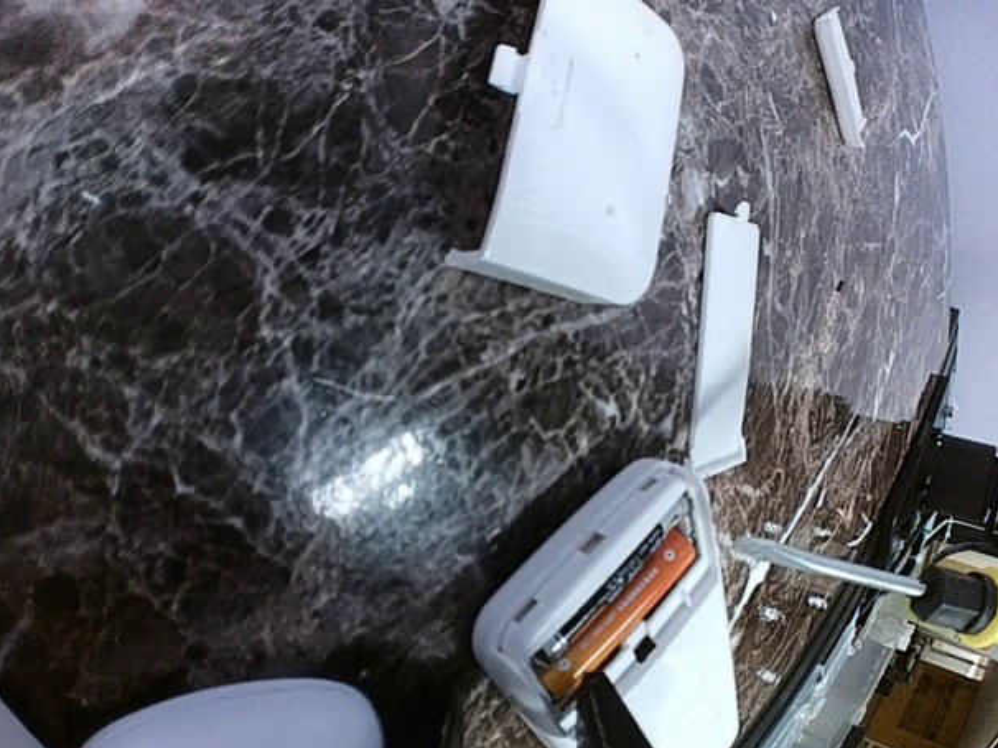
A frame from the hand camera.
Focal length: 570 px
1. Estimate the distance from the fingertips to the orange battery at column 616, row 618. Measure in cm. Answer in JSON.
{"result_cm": 2.3}
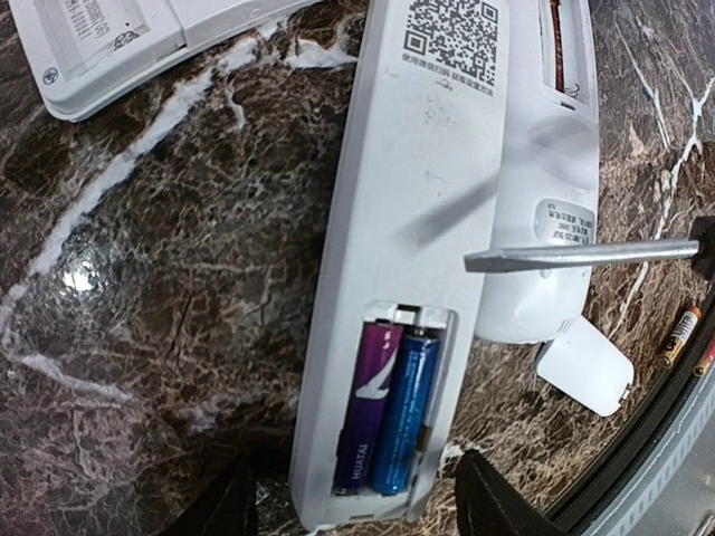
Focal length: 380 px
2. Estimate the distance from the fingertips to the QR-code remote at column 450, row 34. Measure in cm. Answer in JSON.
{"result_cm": 11.3}
